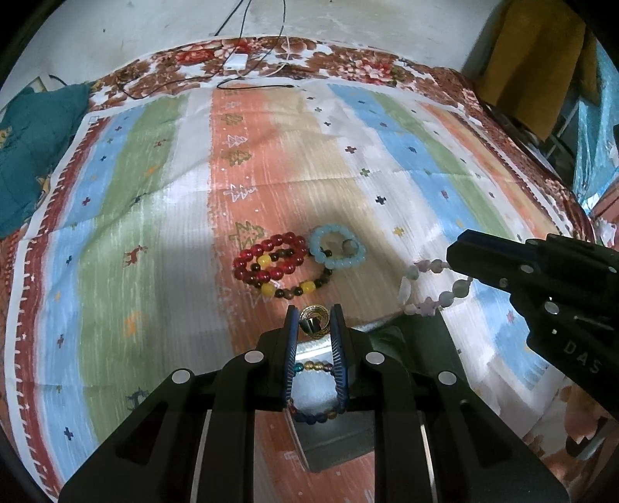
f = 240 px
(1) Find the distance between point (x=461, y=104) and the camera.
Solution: The camera sees point (x=461, y=104) at a depth of 29.4 in.
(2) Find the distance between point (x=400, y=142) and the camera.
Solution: The camera sees point (x=400, y=142) at a depth of 16.4 in.
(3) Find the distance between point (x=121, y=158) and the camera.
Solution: The camera sees point (x=121, y=158) at a depth of 11.5 in.
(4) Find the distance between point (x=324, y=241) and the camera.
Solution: The camera sees point (x=324, y=241) at a depth of 10.7 in.
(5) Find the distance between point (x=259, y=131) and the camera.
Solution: The camera sees point (x=259, y=131) at a depth of 14.6 in.
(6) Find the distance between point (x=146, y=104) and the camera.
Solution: The camera sees point (x=146, y=104) at a depth of 15.6 in.
